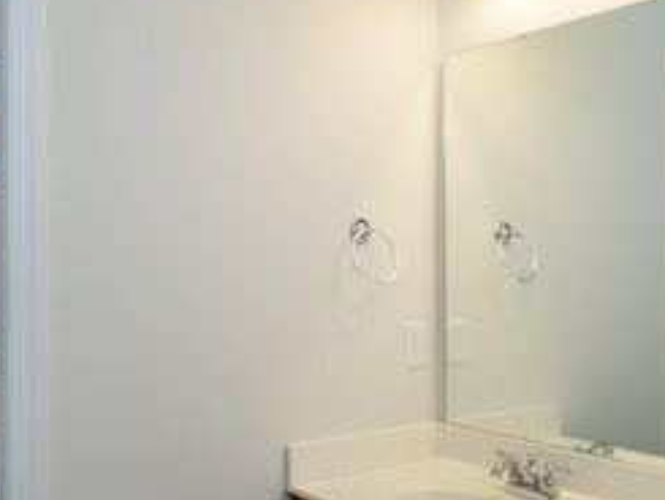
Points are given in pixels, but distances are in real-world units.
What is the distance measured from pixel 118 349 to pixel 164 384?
0.15 metres

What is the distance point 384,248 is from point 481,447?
607 mm

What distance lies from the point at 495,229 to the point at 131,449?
1.15m

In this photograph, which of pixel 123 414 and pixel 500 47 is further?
pixel 500 47

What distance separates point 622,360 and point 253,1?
1.25 m

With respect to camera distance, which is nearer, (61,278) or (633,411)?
(61,278)

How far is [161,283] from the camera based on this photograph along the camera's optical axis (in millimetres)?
1780

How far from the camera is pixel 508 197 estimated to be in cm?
222

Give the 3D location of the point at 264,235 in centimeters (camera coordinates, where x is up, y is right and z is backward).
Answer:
(3, -18, -197)

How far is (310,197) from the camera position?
2.06 metres

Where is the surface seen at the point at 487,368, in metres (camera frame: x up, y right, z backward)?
(-0.33, 0.41, -2.25)

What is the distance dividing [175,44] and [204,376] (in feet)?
2.58

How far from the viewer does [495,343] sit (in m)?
2.24

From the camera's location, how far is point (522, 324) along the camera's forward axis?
2.19 m

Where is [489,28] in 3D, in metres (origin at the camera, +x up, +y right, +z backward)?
(0.60, 0.41, -2.25)

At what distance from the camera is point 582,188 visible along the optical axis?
2093 millimetres

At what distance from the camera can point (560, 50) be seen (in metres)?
2.11

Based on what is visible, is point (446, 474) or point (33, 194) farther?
point (446, 474)

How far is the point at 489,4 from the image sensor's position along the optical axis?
7.35 feet

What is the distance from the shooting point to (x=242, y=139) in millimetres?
1929

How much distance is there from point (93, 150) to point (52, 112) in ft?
0.39
